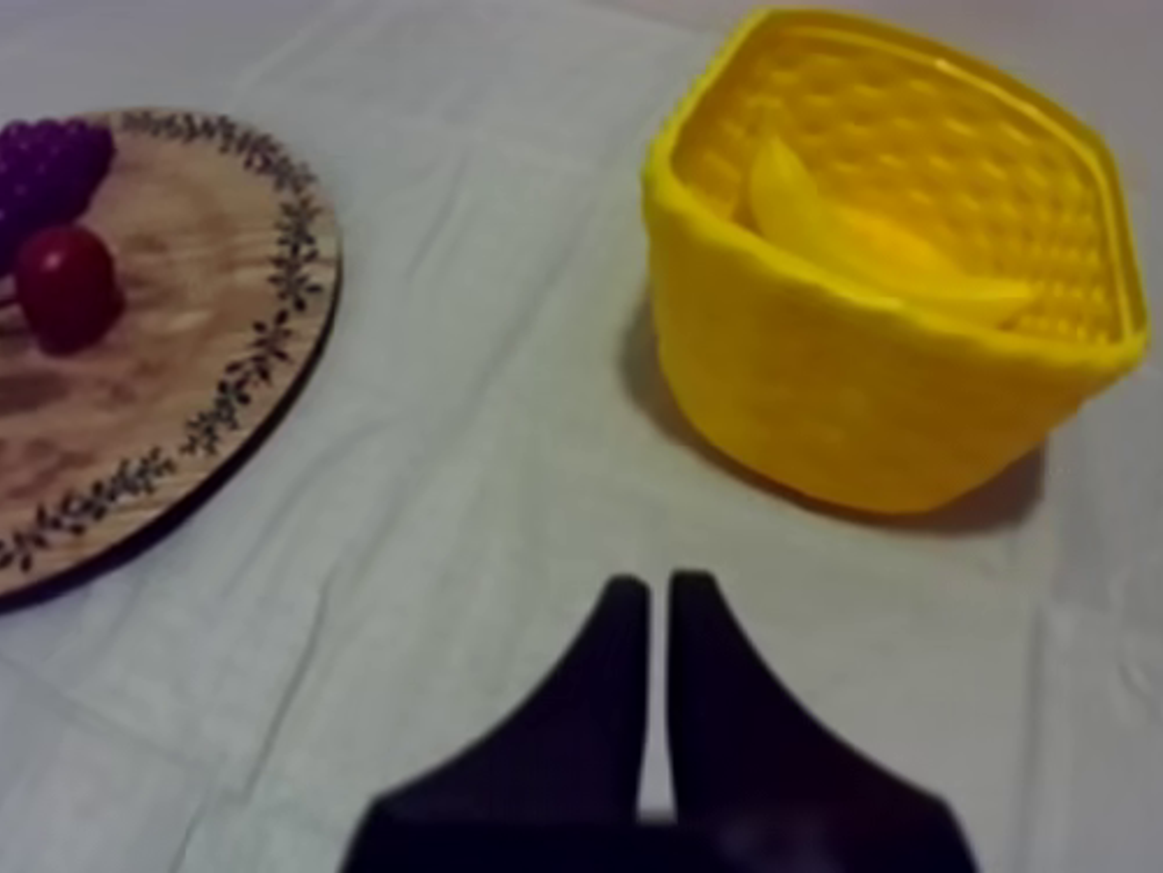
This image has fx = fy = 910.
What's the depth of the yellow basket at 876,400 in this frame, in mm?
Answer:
Looks like 279 mm.
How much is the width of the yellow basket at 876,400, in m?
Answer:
0.164 m
